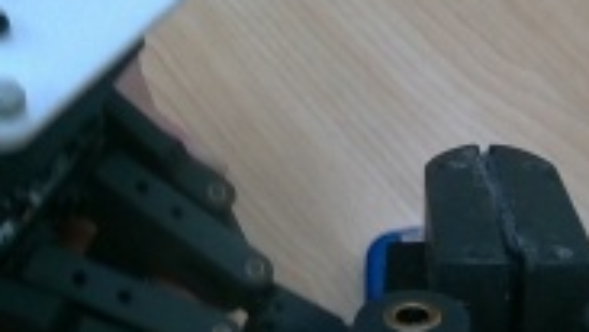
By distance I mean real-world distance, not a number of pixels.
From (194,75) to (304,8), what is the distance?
0.190ft

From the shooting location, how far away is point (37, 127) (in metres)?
0.112

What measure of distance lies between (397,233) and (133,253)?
0.083 metres

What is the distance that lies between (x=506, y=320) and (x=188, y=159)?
0.408ft

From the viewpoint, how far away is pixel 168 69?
12.19 inches

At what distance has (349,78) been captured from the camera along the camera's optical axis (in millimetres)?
285

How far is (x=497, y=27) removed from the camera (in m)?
0.287

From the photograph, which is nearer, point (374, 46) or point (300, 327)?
point (300, 327)

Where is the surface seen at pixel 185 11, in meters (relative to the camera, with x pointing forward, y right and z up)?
(0.332, -0.047, 0.070)

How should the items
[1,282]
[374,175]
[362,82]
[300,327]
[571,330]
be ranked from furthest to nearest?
1. [362,82]
2. [374,175]
3. [300,327]
4. [1,282]
5. [571,330]

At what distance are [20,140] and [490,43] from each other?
214 millimetres

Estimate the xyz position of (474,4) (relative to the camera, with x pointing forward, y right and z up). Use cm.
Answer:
(29.8, 7.9, 7.1)

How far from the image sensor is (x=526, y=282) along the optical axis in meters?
0.070

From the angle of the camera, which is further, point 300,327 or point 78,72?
point 300,327

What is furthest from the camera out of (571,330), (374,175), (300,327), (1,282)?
(374,175)

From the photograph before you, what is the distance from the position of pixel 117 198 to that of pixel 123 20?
6.2 cm

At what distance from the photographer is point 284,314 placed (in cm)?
17.6

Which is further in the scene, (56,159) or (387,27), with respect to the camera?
(387,27)

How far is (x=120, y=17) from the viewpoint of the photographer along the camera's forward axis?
0.126 m

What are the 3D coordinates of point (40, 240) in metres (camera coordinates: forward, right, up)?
(0.166, -0.054, -0.016)

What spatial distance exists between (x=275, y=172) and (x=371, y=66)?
2.48 inches

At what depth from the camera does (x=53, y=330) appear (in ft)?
0.506

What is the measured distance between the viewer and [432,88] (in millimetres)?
273
